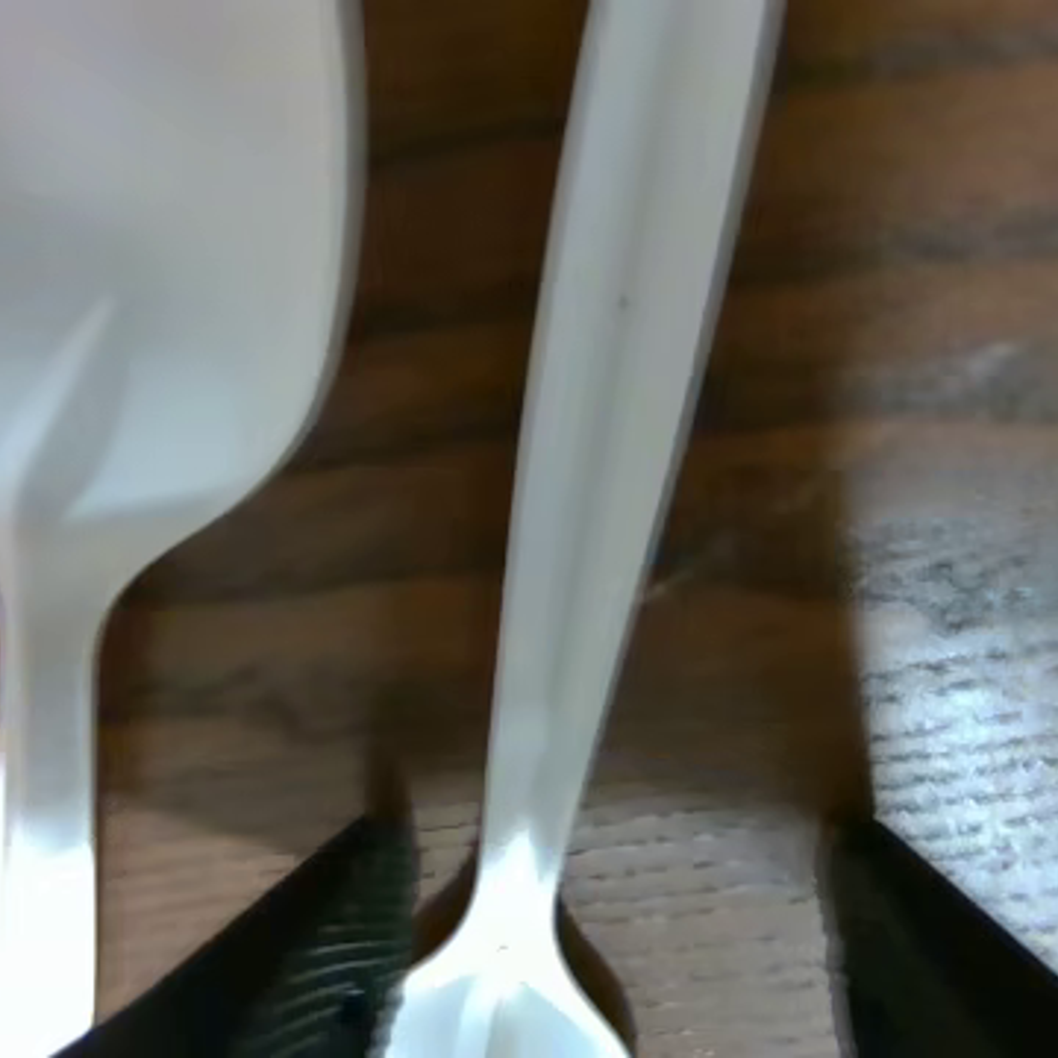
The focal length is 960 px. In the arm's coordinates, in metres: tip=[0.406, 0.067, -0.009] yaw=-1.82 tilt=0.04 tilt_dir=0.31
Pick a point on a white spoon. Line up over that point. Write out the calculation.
White spoon: pixel (54, 171)
Where the gripper would land: (597, 861)
Error right in the picture ≈ -0.033 m
Error up in the picture ≈ 0.066 m
Picture right, in the arm's axes = (cos(yaw), sin(yaw)) = (cos(-1.82), sin(-1.82)) = (-0.247, -0.969)
Picture up, in the arm's axes = (-sin(yaw), cos(yaw)) = (0.969, -0.247)
Move = error right × picture right + error up × picture up = -0.033 × (-0.247, -0.969) + 0.066 × (0.969, -0.247) = (0.072, 0.016) m
Goal = tip + move = (0.406, 0.067) + (0.072, 0.016) = (0.478, 0.083) m
Distance to move = √(0.072² + 0.016²) = 0.074 m
Lined up before the move (within 0.02 m)? 0.074 ≥ 0.02, so no
